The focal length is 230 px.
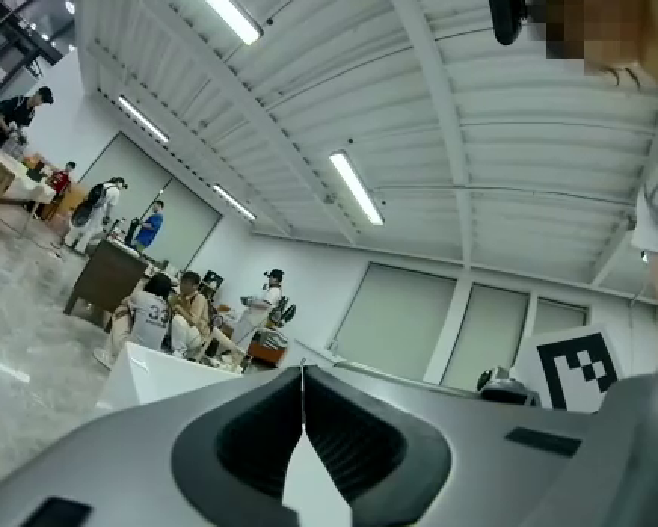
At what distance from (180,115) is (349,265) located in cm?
414.8

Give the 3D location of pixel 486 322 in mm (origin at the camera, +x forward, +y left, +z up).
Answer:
(2811, -2164, -806)

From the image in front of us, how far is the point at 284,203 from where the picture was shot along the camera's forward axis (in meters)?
4.51

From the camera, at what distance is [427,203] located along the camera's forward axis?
2731 millimetres

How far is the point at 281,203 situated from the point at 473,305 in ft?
12.76

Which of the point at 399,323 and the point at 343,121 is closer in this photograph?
the point at 343,121

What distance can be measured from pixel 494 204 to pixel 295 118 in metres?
2.44

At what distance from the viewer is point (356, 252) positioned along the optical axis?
4422mm

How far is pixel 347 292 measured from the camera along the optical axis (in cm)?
411.9

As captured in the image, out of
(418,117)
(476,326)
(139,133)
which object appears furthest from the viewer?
(139,133)

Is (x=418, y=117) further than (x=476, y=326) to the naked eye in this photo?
No

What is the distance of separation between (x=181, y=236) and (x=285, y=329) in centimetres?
310.0

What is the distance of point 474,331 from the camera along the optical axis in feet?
9.32

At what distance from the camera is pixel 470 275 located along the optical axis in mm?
3164

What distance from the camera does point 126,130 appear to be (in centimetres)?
320.8

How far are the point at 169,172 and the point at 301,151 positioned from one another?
3338mm

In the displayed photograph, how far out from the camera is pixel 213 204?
4731mm

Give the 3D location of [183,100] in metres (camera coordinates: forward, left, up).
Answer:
(2.633, 2.210, 2.559)

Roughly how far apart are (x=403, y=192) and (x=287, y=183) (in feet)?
6.59

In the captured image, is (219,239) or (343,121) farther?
(219,239)

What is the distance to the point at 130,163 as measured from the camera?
11.462ft

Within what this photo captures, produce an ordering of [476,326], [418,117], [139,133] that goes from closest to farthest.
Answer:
[418,117]
[476,326]
[139,133]

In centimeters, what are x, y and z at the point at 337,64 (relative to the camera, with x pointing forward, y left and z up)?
(158.6, -11.5, 171.6)
